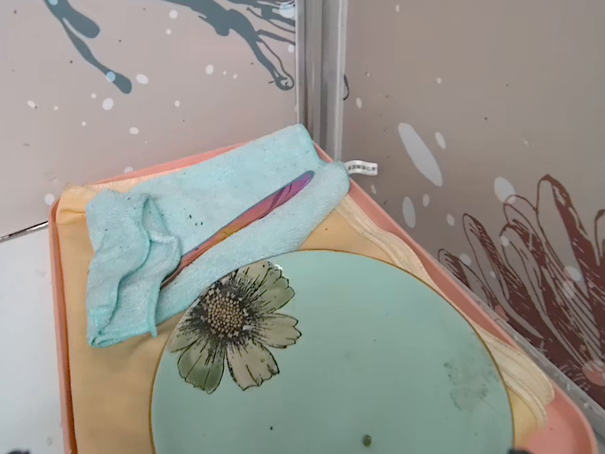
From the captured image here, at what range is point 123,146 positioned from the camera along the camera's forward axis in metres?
0.459

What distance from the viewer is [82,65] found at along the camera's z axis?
1.321 ft

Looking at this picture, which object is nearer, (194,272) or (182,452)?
(182,452)

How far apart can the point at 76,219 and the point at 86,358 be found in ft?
0.499

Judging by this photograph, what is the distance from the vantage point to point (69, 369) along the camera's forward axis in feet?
0.970

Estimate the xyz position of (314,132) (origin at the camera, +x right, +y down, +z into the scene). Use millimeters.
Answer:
(11, -102, 537)

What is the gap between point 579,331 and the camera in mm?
351

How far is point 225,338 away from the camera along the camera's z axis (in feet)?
1.010

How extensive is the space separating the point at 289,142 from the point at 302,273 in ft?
0.551

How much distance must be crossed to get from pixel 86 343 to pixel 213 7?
11.95 inches

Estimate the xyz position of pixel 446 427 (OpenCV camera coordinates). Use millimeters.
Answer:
(76, 101, 268)

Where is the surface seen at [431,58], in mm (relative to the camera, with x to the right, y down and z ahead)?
(102, -127, 384)

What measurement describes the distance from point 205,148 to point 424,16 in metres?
0.252

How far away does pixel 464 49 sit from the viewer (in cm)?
35.3

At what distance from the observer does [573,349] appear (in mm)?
361

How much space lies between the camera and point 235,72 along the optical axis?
480 millimetres

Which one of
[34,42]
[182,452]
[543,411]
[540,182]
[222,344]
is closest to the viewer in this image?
[182,452]

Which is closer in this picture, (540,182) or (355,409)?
(355,409)

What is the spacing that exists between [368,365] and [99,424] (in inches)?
6.37

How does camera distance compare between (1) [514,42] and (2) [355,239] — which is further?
(2) [355,239]

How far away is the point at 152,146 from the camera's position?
1.555 feet

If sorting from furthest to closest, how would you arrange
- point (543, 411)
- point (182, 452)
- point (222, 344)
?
1. point (222, 344)
2. point (543, 411)
3. point (182, 452)

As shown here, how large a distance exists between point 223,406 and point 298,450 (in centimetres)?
4.9
